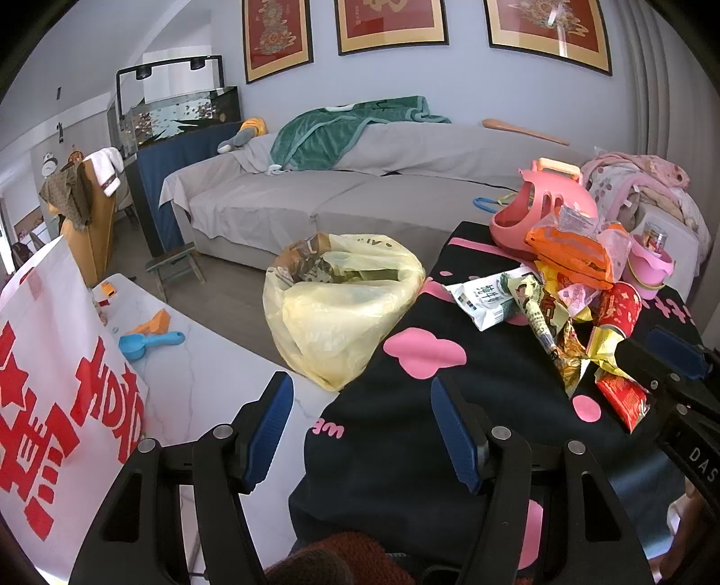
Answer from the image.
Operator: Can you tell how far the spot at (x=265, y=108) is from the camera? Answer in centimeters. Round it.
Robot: 168 cm.
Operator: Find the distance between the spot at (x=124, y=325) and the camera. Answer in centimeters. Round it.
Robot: The spot at (x=124, y=325) sits about 53 cm away.
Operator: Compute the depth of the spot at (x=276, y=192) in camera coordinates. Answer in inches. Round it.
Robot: The depth is 46 in.
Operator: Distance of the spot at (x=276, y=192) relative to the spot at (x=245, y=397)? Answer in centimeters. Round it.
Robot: Somewhere around 106 cm.
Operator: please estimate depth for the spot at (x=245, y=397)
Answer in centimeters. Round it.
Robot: It's about 37 cm away.
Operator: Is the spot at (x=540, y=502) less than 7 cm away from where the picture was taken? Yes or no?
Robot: no
